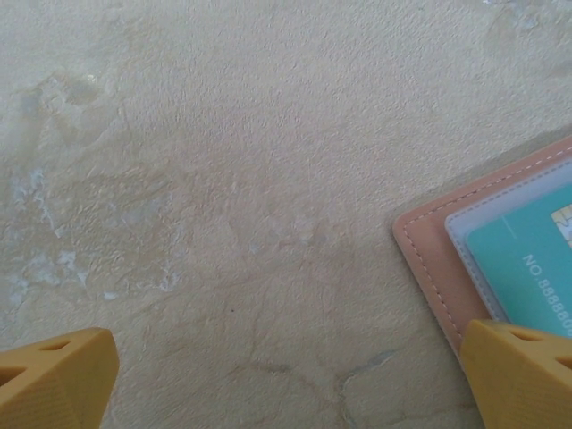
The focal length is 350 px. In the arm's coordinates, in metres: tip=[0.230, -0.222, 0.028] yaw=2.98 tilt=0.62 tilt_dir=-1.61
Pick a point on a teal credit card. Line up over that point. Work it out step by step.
Teal credit card: pixel (527, 268)
Spot straight below the gripper: (289, 330)
Gap right in the picture ≈ 0.066 m
Gap up in the picture ≈ 0.019 m
Picture right, in the arm's axes = (cos(yaw), sin(yaw)) = (cos(2.98), sin(2.98)) = (-0.987, 0.161)
Picture up, in the arm's axes = (-sin(yaw), cos(yaw)) = (-0.161, -0.987)
Move = gap right × picture right + gap up × picture up = 0.066 × (-0.987, 0.161) + 0.019 × (-0.161, -0.987) = (-0.068, -0.008) m
Target = tip + move = (0.230, -0.222) + (-0.068, -0.008) = (0.162, -0.230) m
Length of the move = √((-0.068)² + (-0.008)²) = 0.068 m
Lined up before the move (within 0.02 m)? 0.068 ≥ 0.02, so no
